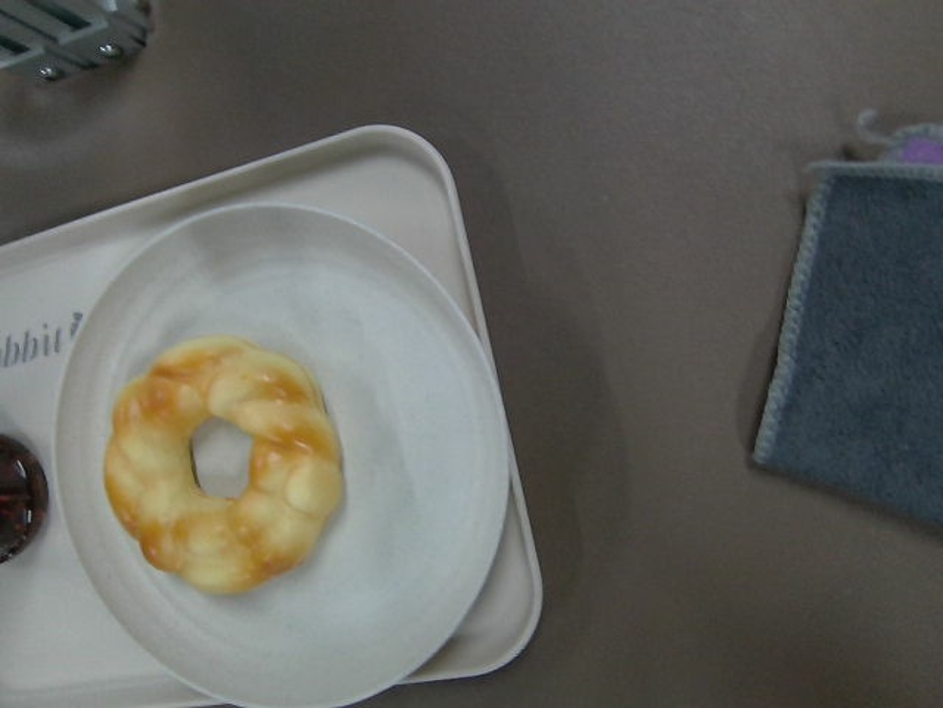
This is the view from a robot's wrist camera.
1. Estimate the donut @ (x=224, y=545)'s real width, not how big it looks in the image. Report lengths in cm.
10.3 centimeters
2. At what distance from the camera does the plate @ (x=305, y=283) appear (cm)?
29.6 centimeters
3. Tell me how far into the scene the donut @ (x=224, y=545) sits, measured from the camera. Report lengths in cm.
27.7 centimeters
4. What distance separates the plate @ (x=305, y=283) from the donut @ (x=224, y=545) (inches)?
4.5 inches
